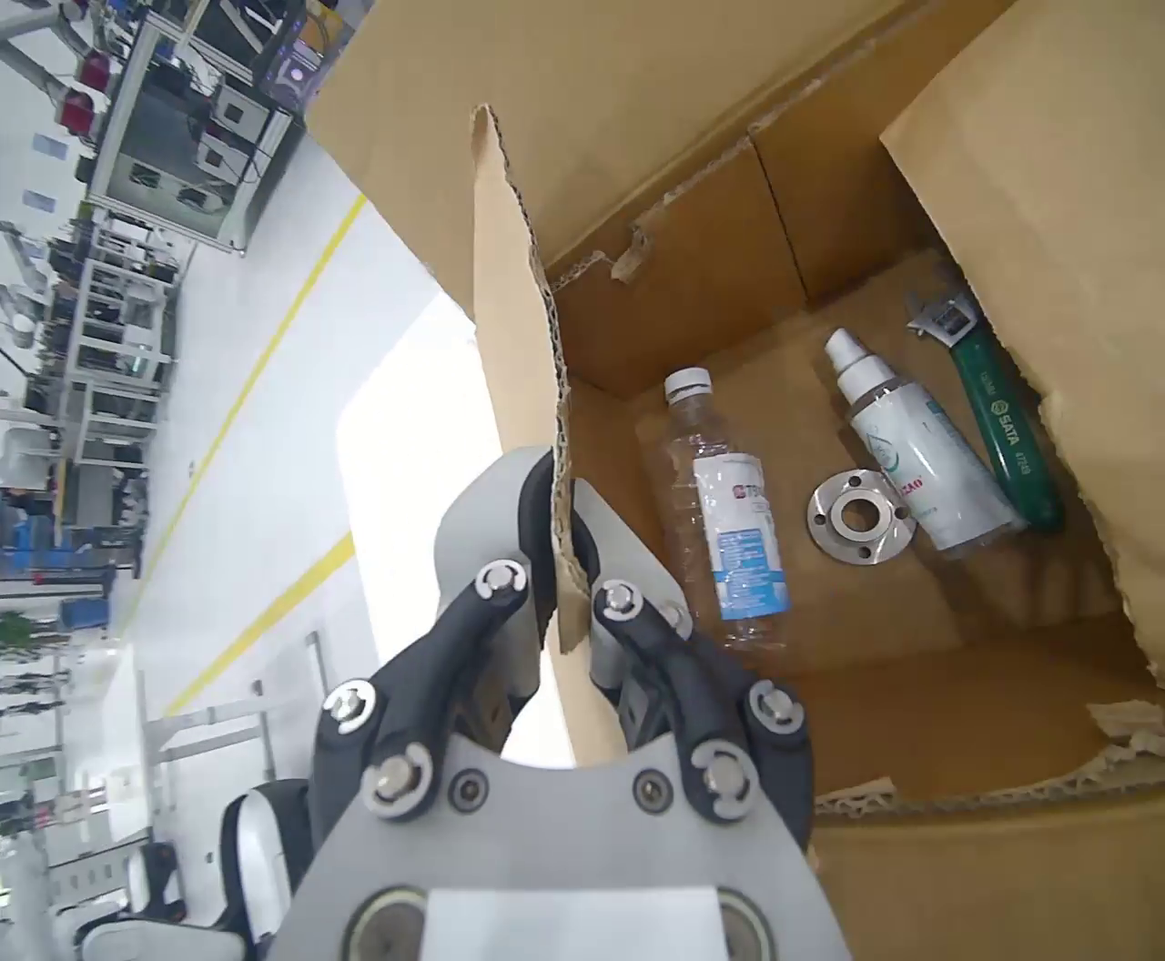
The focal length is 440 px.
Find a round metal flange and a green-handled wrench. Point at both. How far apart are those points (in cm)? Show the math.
Round metal flange: pixel (861, 517), depth ≈ 25.9 cm
Green-handled wrench: pixel (997, 419), depth ≈ 21.8 cm
Gap in the image plane ≈ 7.4 cm
Depth gap = 25.9 - 21.8 = 4.1 cm
Straight-line distance = √(gap in the image plane² + depth gap²) = √(7.4² + 4.1²) = 8.5 cm
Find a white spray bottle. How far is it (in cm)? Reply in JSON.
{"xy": [910, 454], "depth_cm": 22.5}
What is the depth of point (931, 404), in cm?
22.4
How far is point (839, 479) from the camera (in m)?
0.264
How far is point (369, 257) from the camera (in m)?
1.852
